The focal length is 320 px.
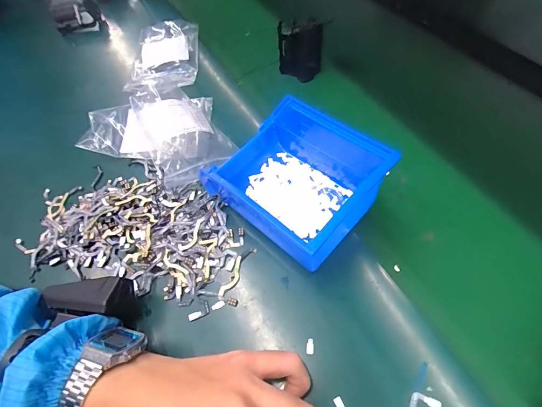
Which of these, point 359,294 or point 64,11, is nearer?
point 359,294

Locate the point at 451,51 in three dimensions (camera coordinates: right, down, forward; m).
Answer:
(0.267, -0.224, 0.465)

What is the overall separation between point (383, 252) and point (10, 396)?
0.277 meters

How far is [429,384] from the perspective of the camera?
220 millimetres

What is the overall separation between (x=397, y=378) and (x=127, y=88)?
1.515 feet

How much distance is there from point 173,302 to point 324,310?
0.426 feet

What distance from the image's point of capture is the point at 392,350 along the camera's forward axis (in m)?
0.234

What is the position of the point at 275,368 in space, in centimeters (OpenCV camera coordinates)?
(0.3, 10.8, 20.6)

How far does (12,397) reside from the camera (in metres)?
0.182

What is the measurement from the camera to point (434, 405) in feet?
0.700

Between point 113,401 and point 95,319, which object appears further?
point 95,319

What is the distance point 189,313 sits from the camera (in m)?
0.268

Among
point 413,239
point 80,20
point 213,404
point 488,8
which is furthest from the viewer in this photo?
point 488,8

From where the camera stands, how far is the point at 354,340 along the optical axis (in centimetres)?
24.1

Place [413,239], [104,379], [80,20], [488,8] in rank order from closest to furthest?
[104,379] → [413,239] → [80,20] → [488,8]

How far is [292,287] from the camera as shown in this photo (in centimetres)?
27.1

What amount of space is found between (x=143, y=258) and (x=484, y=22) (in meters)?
0.760

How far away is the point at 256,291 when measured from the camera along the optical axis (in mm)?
272

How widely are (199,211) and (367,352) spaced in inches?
7.66

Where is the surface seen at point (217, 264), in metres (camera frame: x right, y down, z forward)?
(-0.049, 0.055, 0.289)

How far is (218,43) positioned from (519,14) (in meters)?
0.569

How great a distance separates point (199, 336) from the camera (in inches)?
10.17

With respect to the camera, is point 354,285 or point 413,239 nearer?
point 354,285
